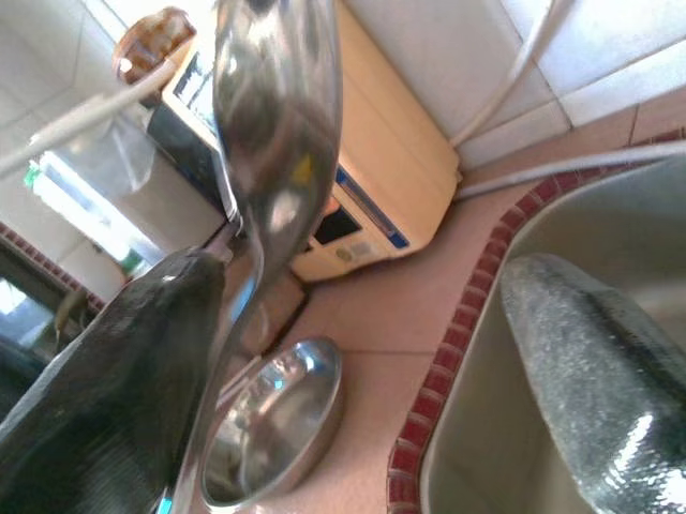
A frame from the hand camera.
what's the real distance point [158, 162] to point [524, 31]
Options: 0.420 meters | 0.636 meters
Answer: 0.420 meters
How far does point [550, 215] lie from the point of view of this shot?
Options: 0.369 meters | 0.986 meters | 0.603 meters | 1.612 meters
Answer: 0.369 meters
checking depth order, point [386, 431] or point [245, 392] nearer the camera?
Options: point [386, 431] | point [245, 392]
Answer: point [386, 431]
Along the viewing direction, how far away is point [178, 239]?
Options: 0.516 meters | 0.247 meters | 1.078 meters | 0.118 meters
Answer: 0.516 meters
